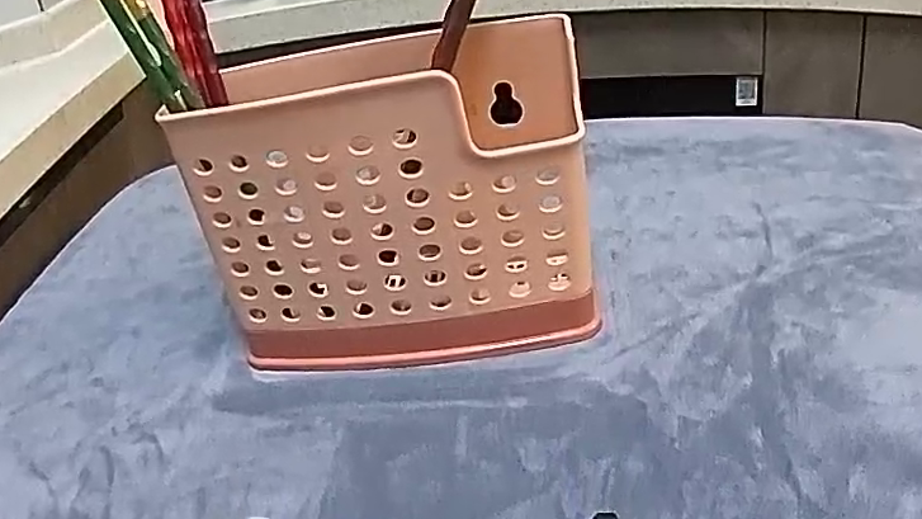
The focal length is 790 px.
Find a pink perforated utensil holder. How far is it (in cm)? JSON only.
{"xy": [387, 206], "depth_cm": 33.8}
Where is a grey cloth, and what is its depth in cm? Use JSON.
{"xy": [845, 413], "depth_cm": 31.0}
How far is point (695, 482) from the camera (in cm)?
30.0
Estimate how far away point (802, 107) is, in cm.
78.7
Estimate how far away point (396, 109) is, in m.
0.309
